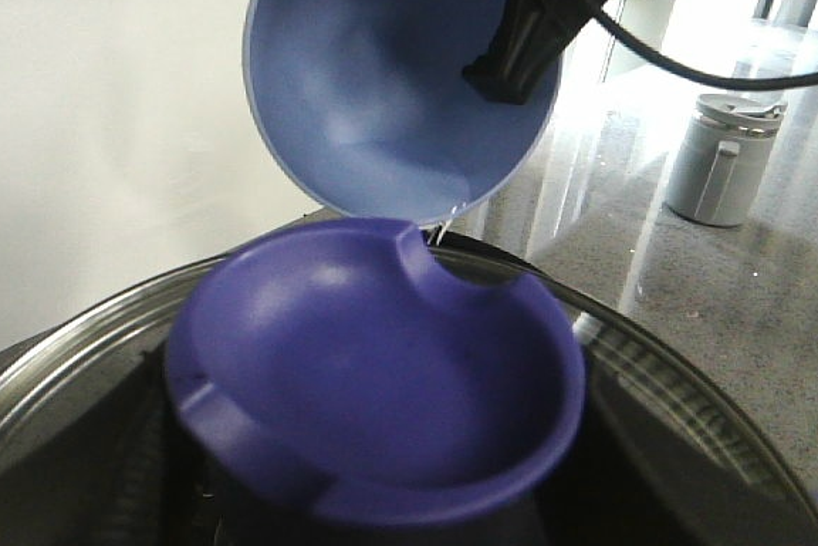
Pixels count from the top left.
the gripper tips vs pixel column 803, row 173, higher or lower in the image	Lower.
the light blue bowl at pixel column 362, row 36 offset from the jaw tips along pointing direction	251 millimetres.
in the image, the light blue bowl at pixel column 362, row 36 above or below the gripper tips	Above.
